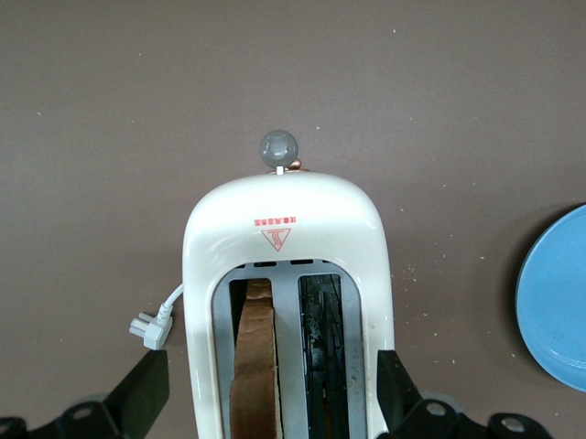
fingertip plane to the blue plate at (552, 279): 0.195 metres
the blue plate left-right relation to gripper: Right
